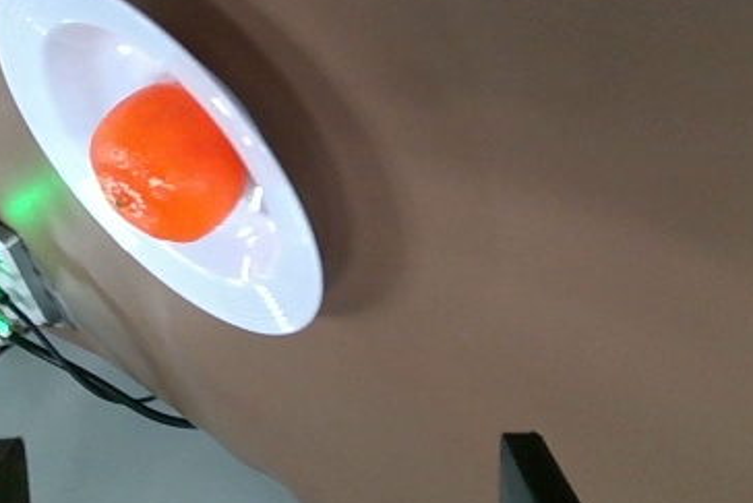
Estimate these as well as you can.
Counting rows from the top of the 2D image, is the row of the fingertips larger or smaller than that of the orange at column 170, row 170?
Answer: larger
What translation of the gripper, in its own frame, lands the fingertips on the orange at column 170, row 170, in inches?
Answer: left: 2.0 inches, up: 1.2 inches and forward: 7.4 inches
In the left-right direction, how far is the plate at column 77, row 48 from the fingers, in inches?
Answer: left: 4.2 inches
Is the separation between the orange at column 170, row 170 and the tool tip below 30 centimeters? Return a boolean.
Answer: true
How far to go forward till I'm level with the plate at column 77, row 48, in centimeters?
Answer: 24.5 centimeters
